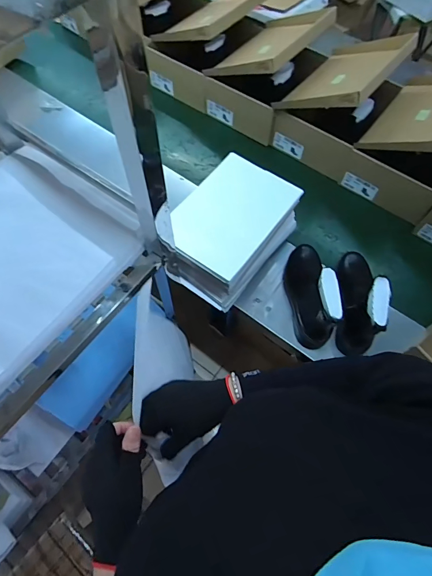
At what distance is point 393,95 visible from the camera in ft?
3.444

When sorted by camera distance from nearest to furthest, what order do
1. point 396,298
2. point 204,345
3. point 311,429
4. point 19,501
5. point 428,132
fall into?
point 311,429, point 19,501, point 428,132, point 396,298, point 204,345

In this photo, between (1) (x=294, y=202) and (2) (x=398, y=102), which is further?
(2) (x=398, y=102)

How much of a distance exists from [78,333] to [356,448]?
451mm

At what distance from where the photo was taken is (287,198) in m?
0.807

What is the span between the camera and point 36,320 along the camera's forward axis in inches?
21.98

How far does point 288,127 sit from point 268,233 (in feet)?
1.341

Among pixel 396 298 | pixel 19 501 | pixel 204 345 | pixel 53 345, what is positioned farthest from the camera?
pixel 204 345

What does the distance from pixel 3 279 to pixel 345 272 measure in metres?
0.699

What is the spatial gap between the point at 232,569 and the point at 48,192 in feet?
2.261

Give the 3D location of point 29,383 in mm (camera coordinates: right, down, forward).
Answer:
(-295, 152, 550)

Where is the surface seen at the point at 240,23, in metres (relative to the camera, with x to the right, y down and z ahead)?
(0.079, -0.859, 1.126)

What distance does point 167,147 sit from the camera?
1.081m

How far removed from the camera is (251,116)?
1.062 meters

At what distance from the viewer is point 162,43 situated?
115.3cm

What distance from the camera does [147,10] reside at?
1.211 metres

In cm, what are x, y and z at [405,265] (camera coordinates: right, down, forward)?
(52.2, -6.1, 95.7)

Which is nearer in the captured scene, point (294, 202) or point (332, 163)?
point (294, 202)

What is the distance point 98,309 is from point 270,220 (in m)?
0.458

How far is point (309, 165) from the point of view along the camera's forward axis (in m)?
1.066

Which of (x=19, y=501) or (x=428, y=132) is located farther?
(x=428, y=132)

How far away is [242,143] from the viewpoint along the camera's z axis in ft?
3.726

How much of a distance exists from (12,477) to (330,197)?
113.7 cm
